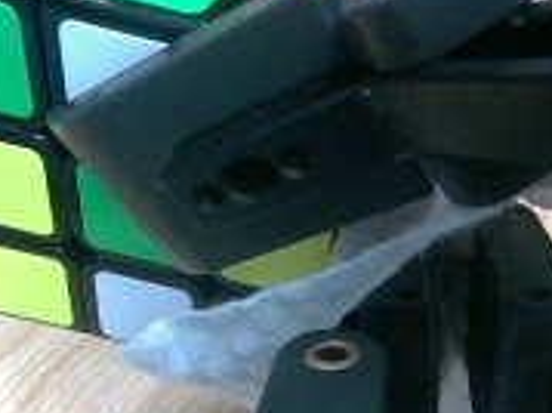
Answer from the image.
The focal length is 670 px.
<question>At what distance from the camera does the spot at pixel (x=427, y=405) appear?</question>
<answer>about 8.9 cm</answer>
<question>How far back from the lens is the spot at pixel (x=198, y=322)?</question>
<answer>about 8.3 cm</answer>
<question>What's the 3D distance the spot at pixel (x=461, y=106) to the spot at pixel (x=254, y=204)?</question>
<answer>about 2.1 cm</answer>
<question>What is the distance between the spot at pixel (x=467, y=254) and the spot at pixel (x=198, y=322), measured point to point?</question>
<answer>about 4.8 cm</answer>
<question>From this vantage point, how far off is the spot at pixel (x=461, y=106)?</question>
<answer>about 4.2 cm</answer>
<question>Does the spot at pixel (x=90, y=26) or the spot at pixel (x=467, y=254) sit farther from the camera?</question>
<answer>the spot at pixel (x=467, y=254)</answer>
<question>checking depth order, the spot at pixel (x=254, y=204) or the spot at pixel (x=20, y=201) nearer the camera?</question>
<answer>the spot at pixel (x=254, y=204)</answer>
